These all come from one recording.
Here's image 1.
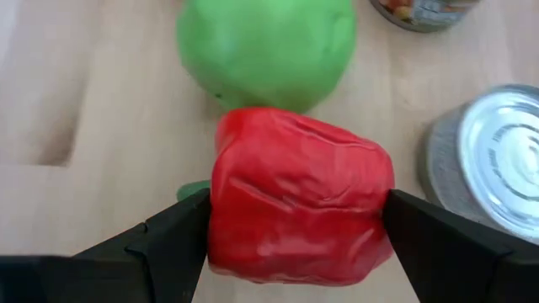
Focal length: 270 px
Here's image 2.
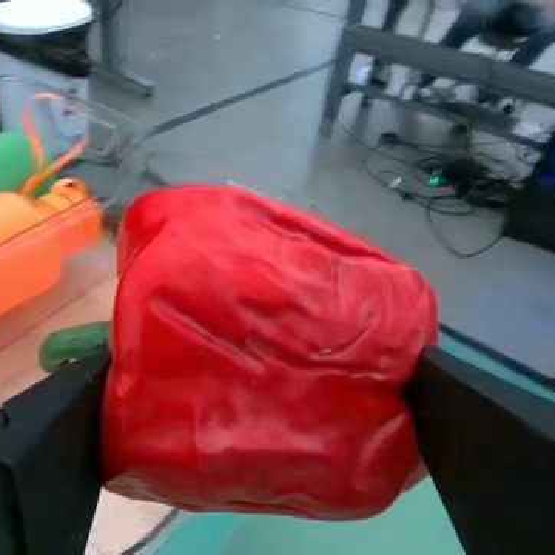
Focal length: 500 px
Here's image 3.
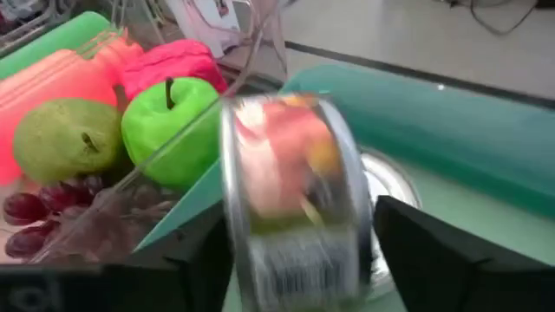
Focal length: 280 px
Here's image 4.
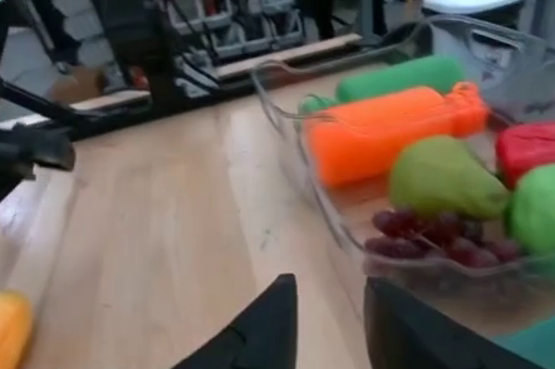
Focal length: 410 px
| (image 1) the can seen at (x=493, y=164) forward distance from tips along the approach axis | 3 centimeters. |
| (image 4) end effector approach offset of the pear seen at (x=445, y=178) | 19 centimeters. |
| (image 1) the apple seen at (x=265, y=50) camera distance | 11 centimeters. |
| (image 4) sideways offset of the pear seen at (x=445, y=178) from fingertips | Right by 10 centimeters. |
